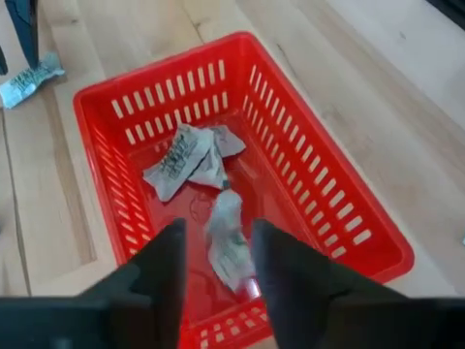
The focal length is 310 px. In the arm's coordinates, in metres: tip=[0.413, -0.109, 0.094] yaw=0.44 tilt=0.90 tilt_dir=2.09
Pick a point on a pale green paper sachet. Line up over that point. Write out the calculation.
Pale green paper sachet: at (226, 236)
Going straight down, the gripper lands at: (224, 283)
Gap right in the picture: about 0.002 m
Gap up in the picture: about 0.026 m
Picture right, in the arm's axes = (cos(yaw), sin(yaw)) = (cos(0.44), sin(0.44)) = (0.905, 0.426)
Picture up, in the arm's axes = (-sin(yaw), cos(yaw)) = (-0.426, 0.905)
Move = gap right * picture right + gap up * picture up = 0.002 * (0.905, 0.426) + 0.026 * (-0.426, 0.905) = (-0.009, 0.024) m
New position = tip + move = (0.413, -0.109) + (-0.009, 0.024) = (0.404, -0.085) m
Length of the move = sqrt((-0.009)^2 + 0.024^2) = 0.026 m
Lined up to begin with (within 0.02 m)? 0.026 >= 0.02, so no
